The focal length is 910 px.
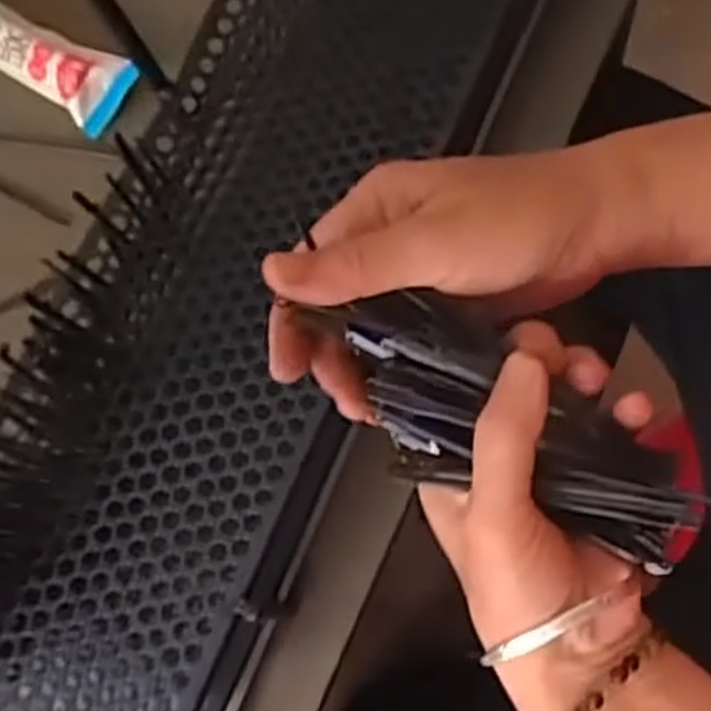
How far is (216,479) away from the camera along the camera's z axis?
0.420 m

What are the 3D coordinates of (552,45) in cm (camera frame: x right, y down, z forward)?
(13.8, -21.3, 61.8)

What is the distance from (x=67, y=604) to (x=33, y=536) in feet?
0.115

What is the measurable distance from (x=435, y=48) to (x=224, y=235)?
147mm

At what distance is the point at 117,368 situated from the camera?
1.450 feet

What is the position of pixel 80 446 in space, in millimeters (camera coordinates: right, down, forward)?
(-121, 42, 436)

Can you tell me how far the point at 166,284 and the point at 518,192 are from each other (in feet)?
0.663

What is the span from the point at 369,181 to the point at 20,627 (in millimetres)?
252

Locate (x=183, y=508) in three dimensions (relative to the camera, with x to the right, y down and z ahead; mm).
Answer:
(-74, 69, 420)

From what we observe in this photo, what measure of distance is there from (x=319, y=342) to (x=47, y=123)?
1.094 feet

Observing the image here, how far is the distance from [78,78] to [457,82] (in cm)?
23.2

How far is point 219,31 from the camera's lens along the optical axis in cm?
48.5

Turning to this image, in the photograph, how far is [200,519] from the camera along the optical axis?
41.7 centimetres

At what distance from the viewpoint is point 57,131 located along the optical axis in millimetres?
582

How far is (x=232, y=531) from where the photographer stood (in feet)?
1.353

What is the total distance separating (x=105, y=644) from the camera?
0.411 meters

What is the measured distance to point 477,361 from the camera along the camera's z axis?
310mm

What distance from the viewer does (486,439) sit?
0.287 metres
